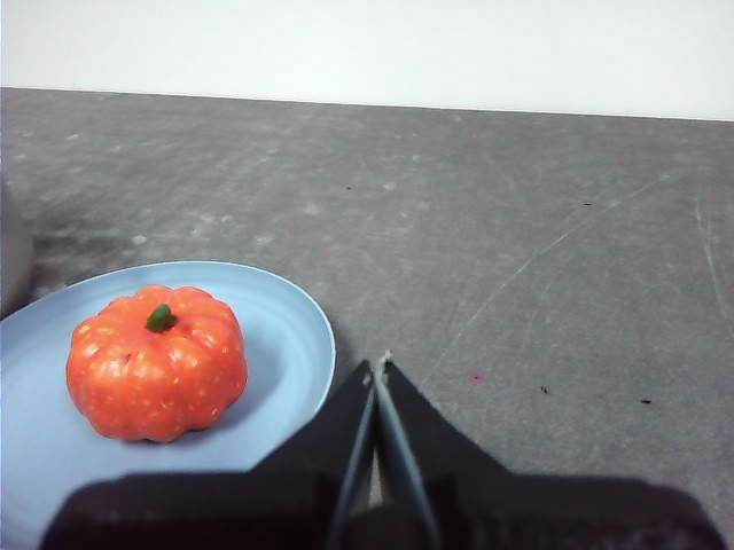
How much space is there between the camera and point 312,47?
726mm

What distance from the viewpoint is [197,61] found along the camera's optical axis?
766 millimetres

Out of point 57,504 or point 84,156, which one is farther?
point 84,156

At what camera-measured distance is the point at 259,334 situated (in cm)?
32.2

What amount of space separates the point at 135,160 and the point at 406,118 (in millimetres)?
341

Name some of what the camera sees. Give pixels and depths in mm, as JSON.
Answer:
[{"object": "pumpkin", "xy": [156, 362], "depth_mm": 227}, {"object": "plate", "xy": [293, 332], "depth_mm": 317}]

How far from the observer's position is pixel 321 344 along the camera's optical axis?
0.295 metres

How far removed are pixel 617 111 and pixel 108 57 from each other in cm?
74.3

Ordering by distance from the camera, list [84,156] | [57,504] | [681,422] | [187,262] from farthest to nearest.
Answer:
1. [84,156]
2. [187,262]
3. [681,422]
4. [57,504]

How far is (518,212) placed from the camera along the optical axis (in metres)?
0.463

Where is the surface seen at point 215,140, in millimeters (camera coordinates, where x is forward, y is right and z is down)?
(624, -194, -161)

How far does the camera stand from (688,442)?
0.257 m

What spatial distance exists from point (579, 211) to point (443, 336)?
8.62 inches

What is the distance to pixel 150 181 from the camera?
20.56 inches

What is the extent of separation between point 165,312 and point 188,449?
70 mm

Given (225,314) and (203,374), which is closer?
(203,374)

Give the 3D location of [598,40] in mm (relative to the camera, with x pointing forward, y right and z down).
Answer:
(653, 279, -293)

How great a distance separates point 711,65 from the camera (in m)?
0.643
